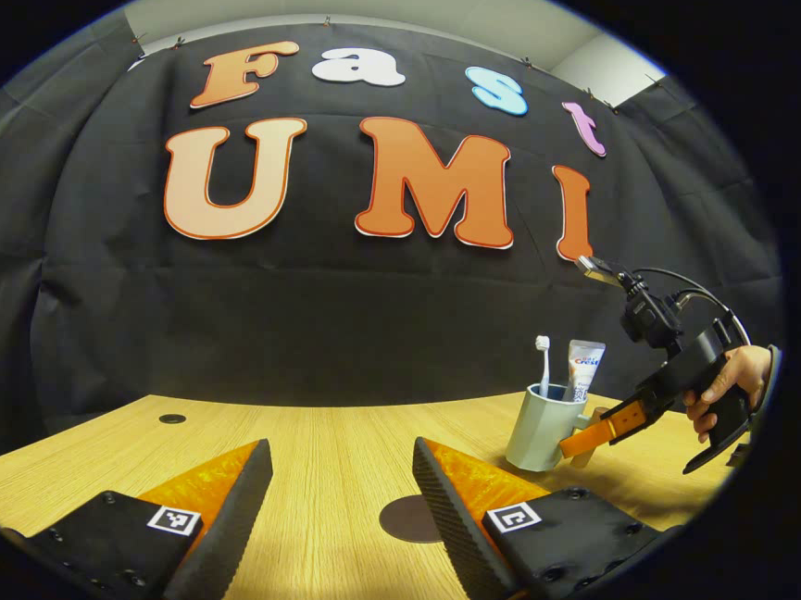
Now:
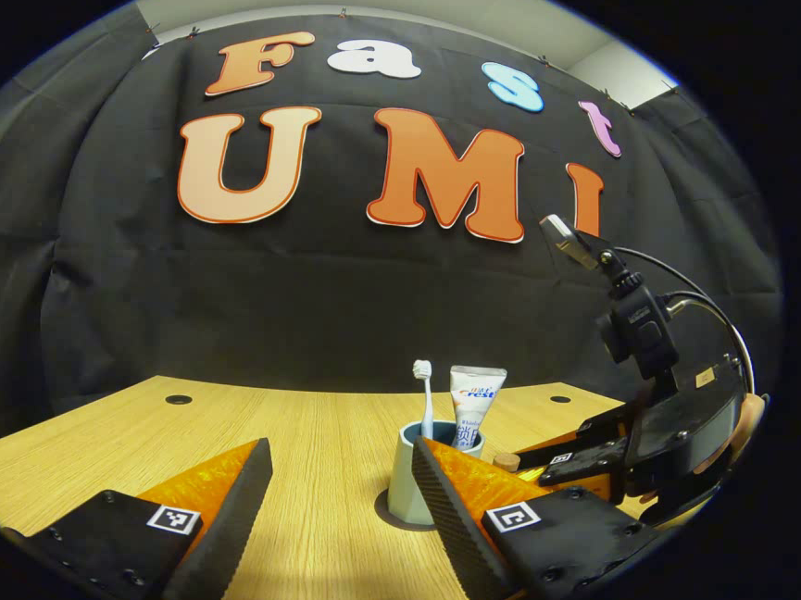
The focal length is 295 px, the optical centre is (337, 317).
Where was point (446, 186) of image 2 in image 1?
[434, 194]
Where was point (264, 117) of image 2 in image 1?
[249, 129]
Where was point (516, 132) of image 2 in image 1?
[501, 137]
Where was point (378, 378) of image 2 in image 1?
[373, 392]
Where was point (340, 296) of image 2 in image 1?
[331, 310]
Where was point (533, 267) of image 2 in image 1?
[524, 272]
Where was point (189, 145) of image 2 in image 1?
[175, 160]
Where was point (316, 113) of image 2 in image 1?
[301, 124]
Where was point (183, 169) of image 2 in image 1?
[169, 184]
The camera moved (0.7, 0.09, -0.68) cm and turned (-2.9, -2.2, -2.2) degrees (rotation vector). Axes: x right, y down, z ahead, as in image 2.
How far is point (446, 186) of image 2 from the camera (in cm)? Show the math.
Match in image 1: (434, 194)
Lens distortion: too large to triangulate
Depth by eye ≈ 52.6 cm
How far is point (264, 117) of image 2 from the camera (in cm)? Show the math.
Match in image 1: (249, 129)
Lens distortion: too large to triangulate
Depth by eye ≈ 49.0 cm
